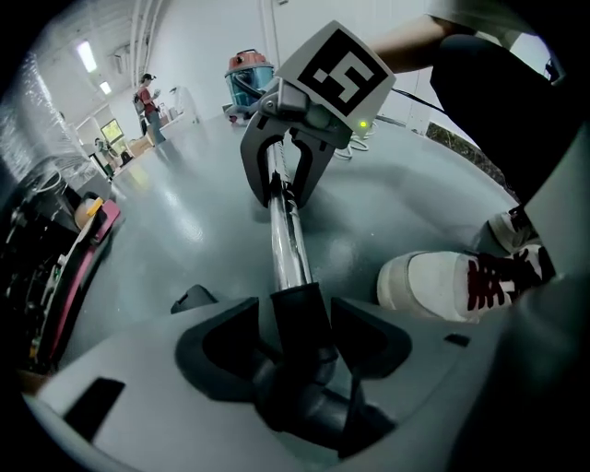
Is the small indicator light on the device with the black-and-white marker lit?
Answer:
Yes, it is glowing yellow-green.
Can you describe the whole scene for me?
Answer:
A wide-angle view shows an indoor room with a shiny grey floor and white walls. In the foreground, grippers are at a shiny metal tube with black parts, and someone in white shoes with dark red laces is close by on the right. Further back there is a teal and reddish canister-like machine by the wall and a person in a red top standing on the left.
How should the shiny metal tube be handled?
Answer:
Grip it firmly around the tube and move it slowly, since its smooth surface could slip or turn in the jaws.
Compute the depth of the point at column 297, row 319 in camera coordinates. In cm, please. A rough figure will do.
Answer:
8
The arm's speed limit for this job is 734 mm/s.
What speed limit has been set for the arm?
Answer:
734 mm/s
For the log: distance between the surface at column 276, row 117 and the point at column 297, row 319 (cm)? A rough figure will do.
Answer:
17
